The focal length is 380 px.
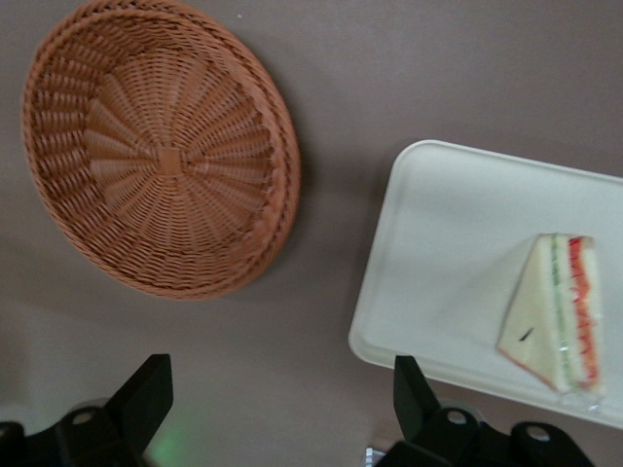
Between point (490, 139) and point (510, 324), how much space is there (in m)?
0.198

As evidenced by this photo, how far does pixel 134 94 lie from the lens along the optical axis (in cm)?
38.8

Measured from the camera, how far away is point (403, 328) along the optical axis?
0.439 meters

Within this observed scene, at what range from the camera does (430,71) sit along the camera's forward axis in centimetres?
34.1

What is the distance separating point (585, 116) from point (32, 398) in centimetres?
83.2

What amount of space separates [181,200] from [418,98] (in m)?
0.269

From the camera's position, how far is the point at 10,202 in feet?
1.575

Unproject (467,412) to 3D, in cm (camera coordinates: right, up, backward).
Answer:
(4.3, -4.8, -10.5)

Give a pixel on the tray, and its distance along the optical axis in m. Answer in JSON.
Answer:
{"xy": [458, 253], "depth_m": 0.396}

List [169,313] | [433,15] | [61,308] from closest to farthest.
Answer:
[433,15], [169,313], [61,308]

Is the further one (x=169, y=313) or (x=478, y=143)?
(x=169, y=313)

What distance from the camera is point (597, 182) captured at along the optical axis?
34.8cm

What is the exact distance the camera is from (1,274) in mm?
526

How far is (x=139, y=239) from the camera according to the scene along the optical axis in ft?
1.460

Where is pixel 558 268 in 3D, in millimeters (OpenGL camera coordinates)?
(232, -28, -356)

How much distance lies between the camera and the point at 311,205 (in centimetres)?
40.6

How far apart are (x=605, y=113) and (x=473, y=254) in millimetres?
167

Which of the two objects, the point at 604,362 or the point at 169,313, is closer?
the point at 604,362
